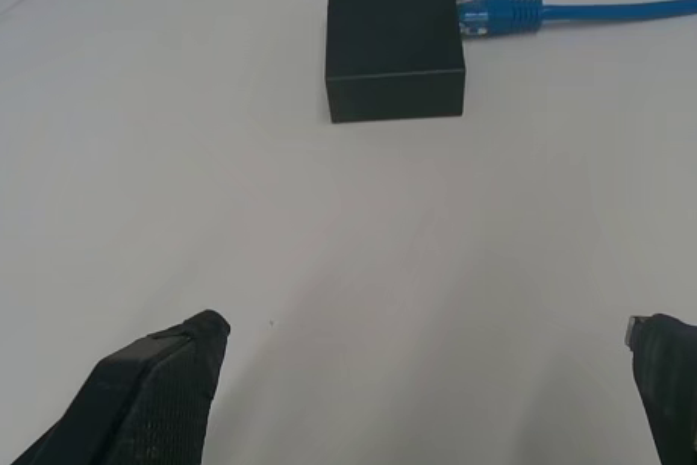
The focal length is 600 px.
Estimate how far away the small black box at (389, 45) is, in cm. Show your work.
True size ≈ 4.3 cm
Edges: (325, 49), (460, 41)
Size in pixels = √((460 - 325)² + (49 - 41)²) = 135 px
Depth = focal length × true size / size in pixels = 600 × 4.3 / 135 = 19.1 cm
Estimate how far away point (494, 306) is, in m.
0.160
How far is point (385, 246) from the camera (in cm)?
17.4
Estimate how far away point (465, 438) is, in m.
0.143
